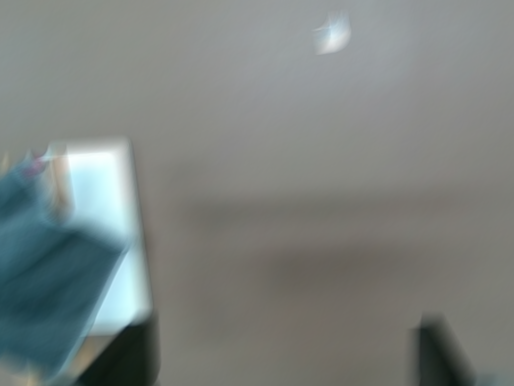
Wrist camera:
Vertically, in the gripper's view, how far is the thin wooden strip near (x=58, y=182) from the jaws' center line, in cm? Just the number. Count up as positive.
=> 1.5
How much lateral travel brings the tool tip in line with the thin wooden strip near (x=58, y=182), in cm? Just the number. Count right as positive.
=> -26.1
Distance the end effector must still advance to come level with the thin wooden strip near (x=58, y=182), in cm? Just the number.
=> 30.1
